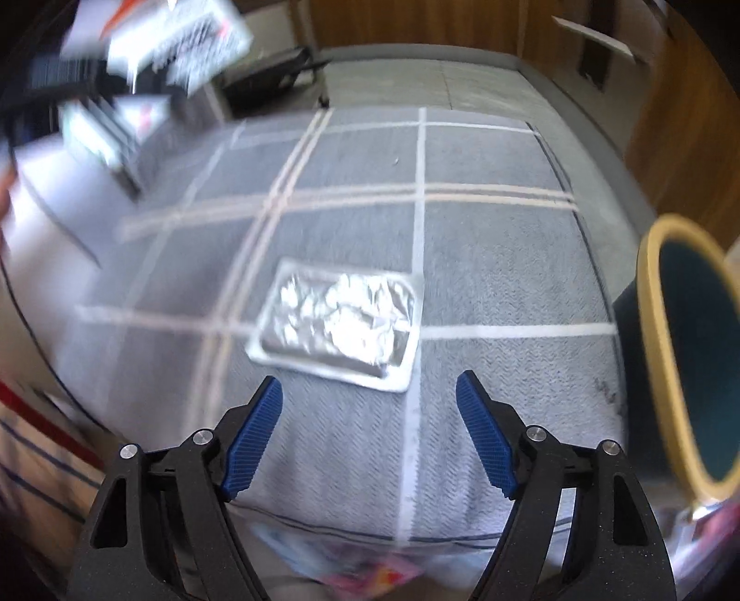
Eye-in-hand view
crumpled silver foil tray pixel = column 342, row 323
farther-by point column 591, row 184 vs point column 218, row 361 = 371 mm
